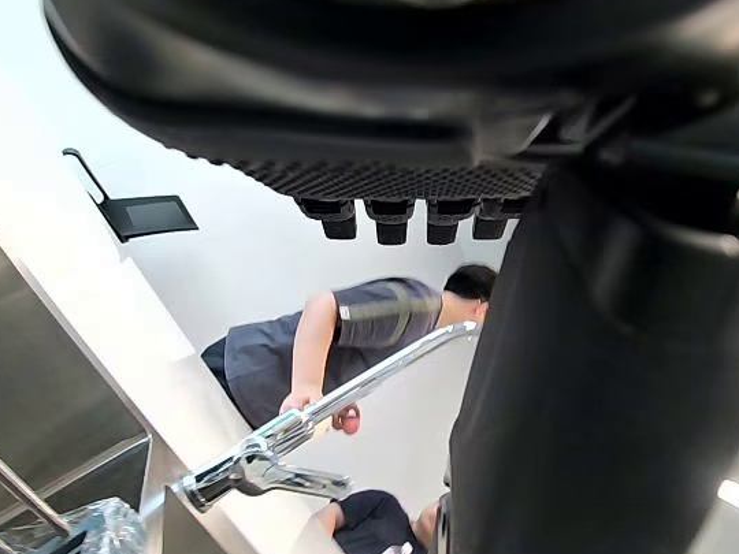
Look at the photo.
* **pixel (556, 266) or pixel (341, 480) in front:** pixel (556, 266)
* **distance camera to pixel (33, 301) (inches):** 14
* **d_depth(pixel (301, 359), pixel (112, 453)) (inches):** 23
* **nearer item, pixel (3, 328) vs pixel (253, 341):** pixel (3, 328)
